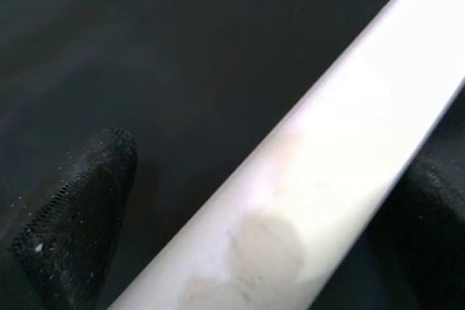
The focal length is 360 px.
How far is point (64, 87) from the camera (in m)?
0.14
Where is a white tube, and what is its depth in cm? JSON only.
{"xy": [240, 274], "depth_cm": 7.1}
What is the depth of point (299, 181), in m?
0.07
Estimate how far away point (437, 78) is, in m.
0.09
